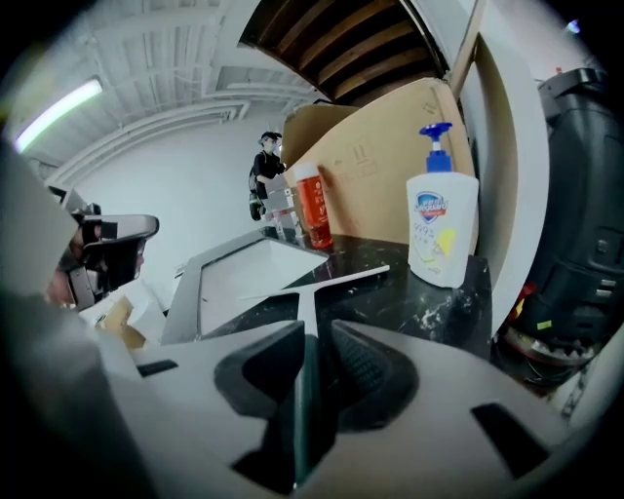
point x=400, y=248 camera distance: 11.1 in
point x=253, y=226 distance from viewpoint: 92.2 in
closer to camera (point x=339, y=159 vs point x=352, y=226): point x=339, y=159
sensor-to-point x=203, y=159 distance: 67.2 in
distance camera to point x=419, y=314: 5.6 in
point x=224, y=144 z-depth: 72.4 in
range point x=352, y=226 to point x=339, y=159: 6.9 in
